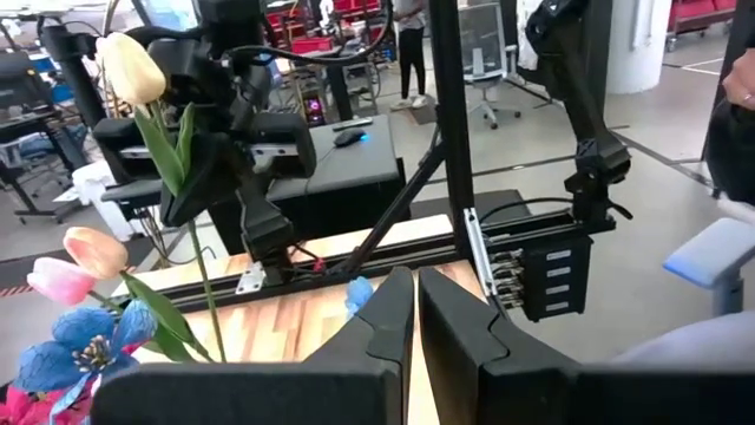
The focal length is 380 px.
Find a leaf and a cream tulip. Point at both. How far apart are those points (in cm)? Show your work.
Leaf: pixel (166, 161), depth ≈ 28.6 cm
Cream tulip: pixel (135, 76), depth ≈ 25.3 cm
Difference in the image plane ≈ 5.2 cm
Depth difference = 28.6 − 25.3 = 3.3 cm
Total distance = √(difference in the image plane² + depth difference²) = √(5.2² + 3.3²) = 6.2 cm
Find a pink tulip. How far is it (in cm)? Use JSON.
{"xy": [98, 253], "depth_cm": 29.3}
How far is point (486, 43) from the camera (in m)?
3.685
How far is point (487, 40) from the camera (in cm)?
367.5
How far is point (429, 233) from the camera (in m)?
0.813
